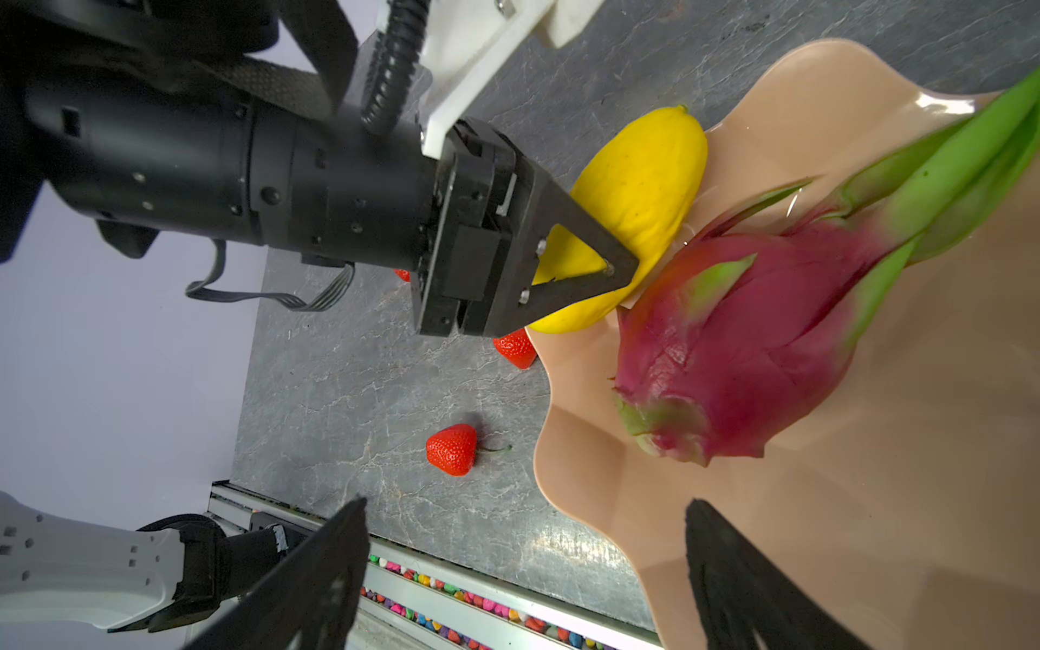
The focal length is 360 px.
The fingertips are 16.2 centimetres off the table.
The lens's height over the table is 24.5 centimetres.
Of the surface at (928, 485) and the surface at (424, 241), the surface at (928, 485) is lower.
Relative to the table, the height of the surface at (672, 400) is 8.7 centimetres.
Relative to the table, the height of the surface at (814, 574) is 3.3 centimetres.
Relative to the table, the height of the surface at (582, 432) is 4.6 centimetres.
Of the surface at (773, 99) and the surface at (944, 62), the surface at (773, 99) is higher.
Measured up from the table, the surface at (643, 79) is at 0.0 centimetres.
